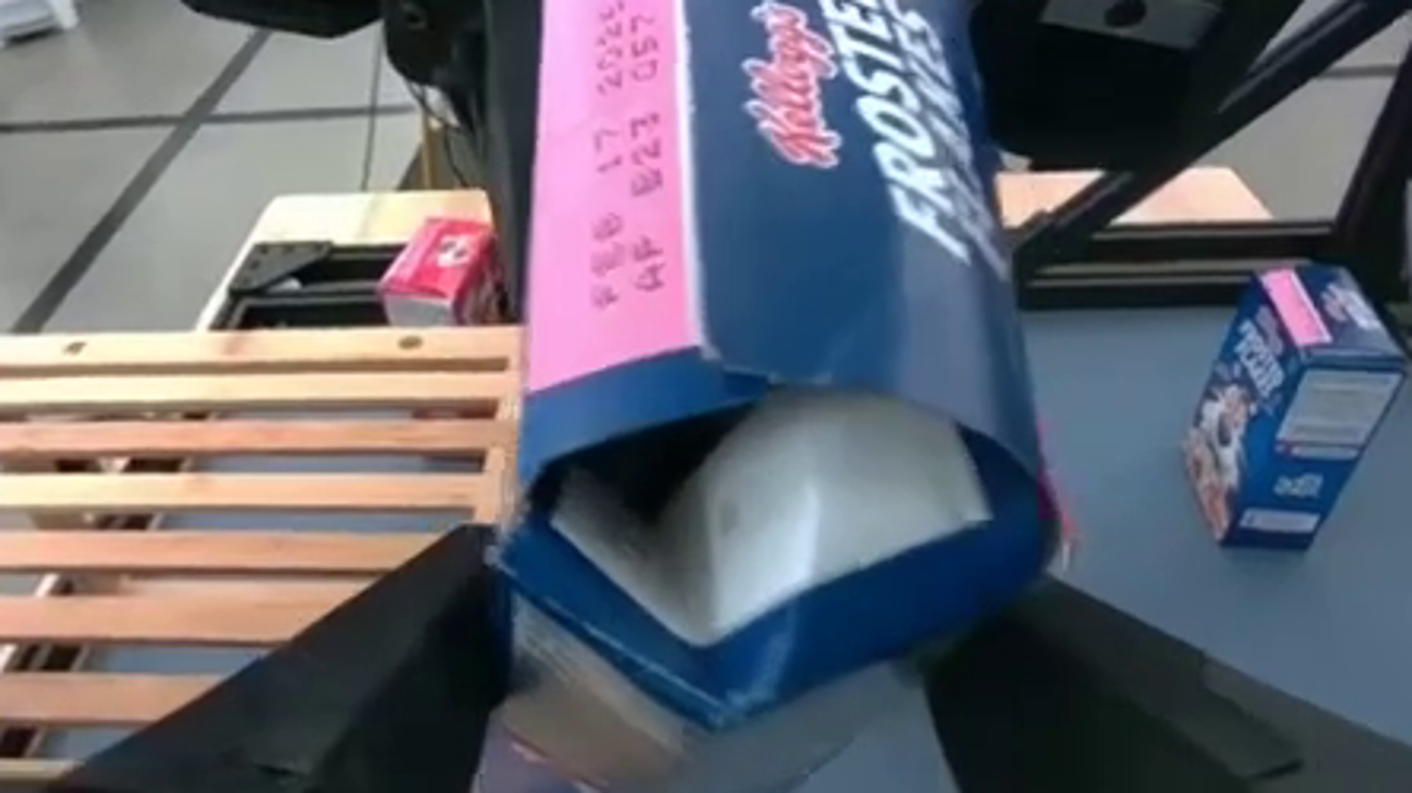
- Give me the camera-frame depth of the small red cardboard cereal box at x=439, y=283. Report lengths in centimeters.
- 51.2 cm
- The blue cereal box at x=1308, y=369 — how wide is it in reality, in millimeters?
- 75 mm
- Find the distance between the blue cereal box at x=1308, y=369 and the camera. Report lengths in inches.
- 17.0 in
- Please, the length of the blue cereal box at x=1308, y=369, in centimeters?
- 13.5 cm
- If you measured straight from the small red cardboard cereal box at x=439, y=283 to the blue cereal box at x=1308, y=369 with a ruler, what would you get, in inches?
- 15.4 in
